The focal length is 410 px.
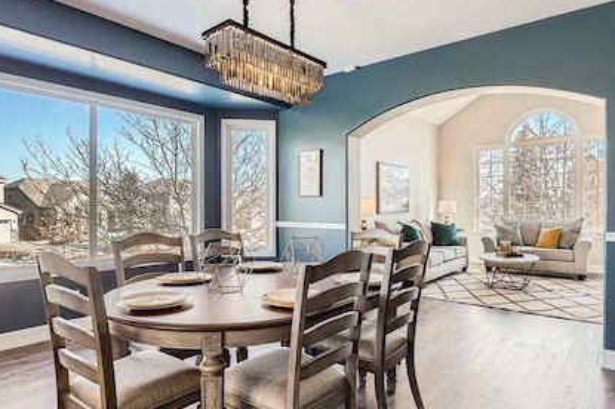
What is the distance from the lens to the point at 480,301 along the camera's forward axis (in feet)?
16.3

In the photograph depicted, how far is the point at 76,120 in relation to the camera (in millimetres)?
3868

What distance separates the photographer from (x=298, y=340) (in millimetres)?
1533

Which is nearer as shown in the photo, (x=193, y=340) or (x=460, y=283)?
(x=193, y=340)

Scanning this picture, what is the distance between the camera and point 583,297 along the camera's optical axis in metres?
5.20

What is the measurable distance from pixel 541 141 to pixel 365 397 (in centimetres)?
708

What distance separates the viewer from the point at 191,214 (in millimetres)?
4822

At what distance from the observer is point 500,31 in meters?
3.54

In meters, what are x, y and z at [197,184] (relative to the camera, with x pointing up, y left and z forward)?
(0.24, 1.30, 4.83)

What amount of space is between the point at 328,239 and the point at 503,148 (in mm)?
5287

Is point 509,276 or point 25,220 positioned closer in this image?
point 25,220

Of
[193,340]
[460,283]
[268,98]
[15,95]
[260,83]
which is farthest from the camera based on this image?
[460,283]

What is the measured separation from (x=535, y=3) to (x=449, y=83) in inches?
36.0

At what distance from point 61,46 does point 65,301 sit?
2.37 m

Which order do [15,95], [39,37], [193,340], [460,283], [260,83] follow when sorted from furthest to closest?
1. [460,283]
2. [15,95]
3. [39,37]
4. [260,83]
5. [193,340]

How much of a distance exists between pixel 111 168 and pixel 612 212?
4.39m

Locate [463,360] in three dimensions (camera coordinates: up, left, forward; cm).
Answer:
(-119, -119, 316)

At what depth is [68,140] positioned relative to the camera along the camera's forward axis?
3820mm

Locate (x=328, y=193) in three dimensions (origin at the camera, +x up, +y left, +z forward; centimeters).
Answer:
(13, -24, 475)

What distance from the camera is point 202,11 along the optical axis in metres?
3.14

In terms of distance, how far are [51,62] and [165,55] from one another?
931 mm

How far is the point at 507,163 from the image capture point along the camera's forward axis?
818cm

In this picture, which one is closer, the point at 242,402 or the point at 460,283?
the point at 242,402
